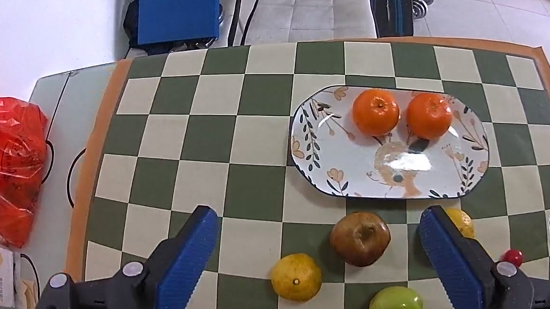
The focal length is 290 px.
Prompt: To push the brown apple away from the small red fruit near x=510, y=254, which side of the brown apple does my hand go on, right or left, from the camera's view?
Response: right

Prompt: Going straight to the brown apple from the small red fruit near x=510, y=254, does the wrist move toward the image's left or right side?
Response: left

